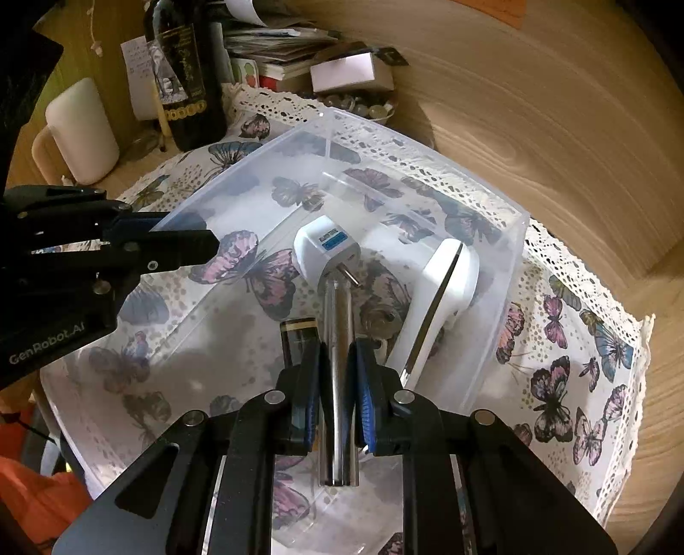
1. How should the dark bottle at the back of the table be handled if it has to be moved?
Grip it firmly around the body and keep it upright so it doesn't tip or break.
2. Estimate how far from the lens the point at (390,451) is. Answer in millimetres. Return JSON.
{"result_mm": 65}
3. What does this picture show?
A black gripper holds a shiny metal cylinder over a clear plastic box with a few small items in it, on a table covered with a butterfly-patterned cloth.
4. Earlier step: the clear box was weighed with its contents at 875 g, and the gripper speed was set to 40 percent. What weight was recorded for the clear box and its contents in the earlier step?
The recorded weight was 875 g.
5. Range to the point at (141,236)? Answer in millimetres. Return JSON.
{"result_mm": 89}
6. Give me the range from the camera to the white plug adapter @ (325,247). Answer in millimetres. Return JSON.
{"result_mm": 145}
